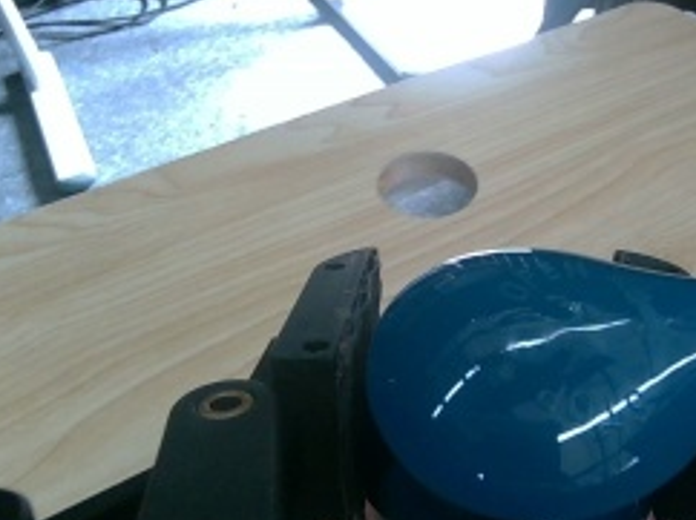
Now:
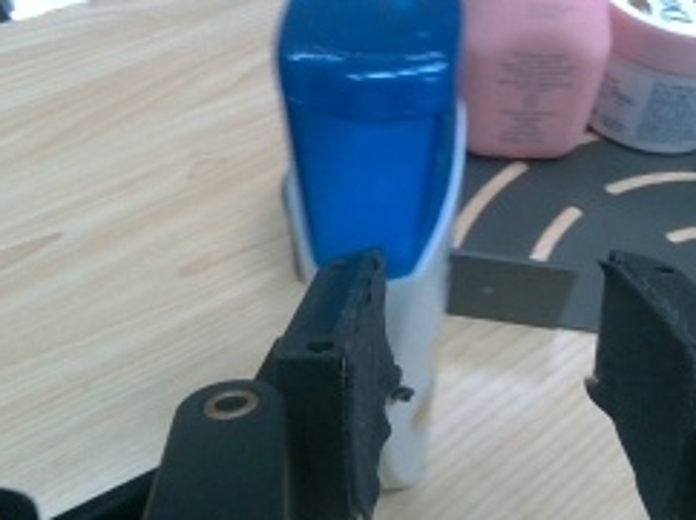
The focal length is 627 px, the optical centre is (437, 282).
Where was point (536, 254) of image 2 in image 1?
out of view
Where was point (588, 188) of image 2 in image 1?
out of view
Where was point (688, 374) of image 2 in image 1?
on the gripper
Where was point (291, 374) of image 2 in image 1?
on the gripper
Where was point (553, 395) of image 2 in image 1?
out of view
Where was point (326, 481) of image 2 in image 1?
on the gripper
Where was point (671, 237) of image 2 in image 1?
out of view
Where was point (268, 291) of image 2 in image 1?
out of view
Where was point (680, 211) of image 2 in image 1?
out of view
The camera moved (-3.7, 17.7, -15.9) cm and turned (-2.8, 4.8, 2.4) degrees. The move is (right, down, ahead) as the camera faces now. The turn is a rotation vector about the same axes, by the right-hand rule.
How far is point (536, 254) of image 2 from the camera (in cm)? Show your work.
Match in image 1: out of view, so can't triangulate
Depth ≈ 29.4 cm
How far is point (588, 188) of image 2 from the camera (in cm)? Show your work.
Match in image 1: out of view, so can't triangulate
Depth ≈ 32.4 cm
